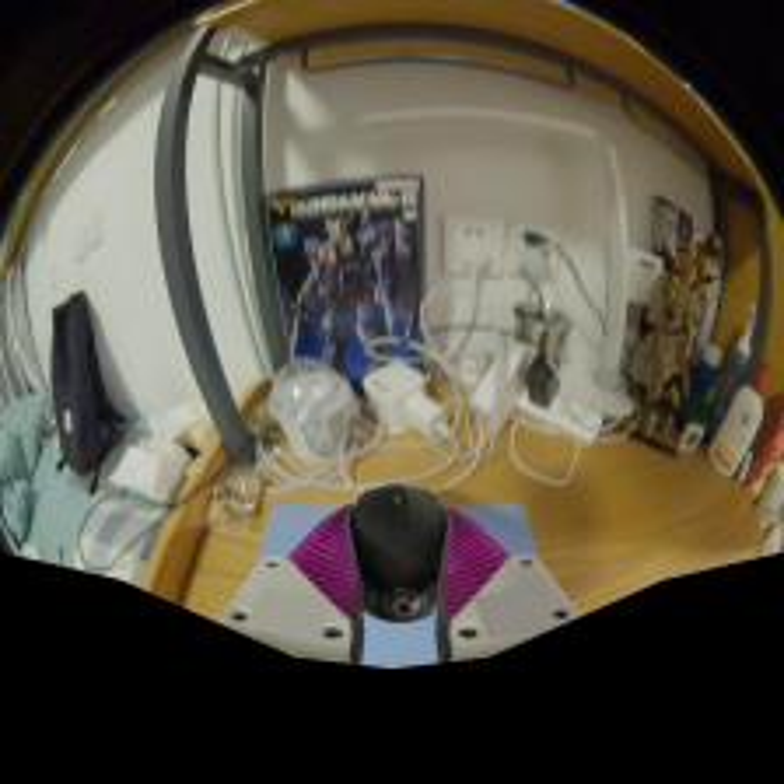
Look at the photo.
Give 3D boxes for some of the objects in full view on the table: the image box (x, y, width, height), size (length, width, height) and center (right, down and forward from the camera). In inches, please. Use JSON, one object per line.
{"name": "clear plastic bag", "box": [206, 469, 56, 63], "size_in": [3.2, 2.2, 0.9], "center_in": [-6.9, 4.9, 11.6]}

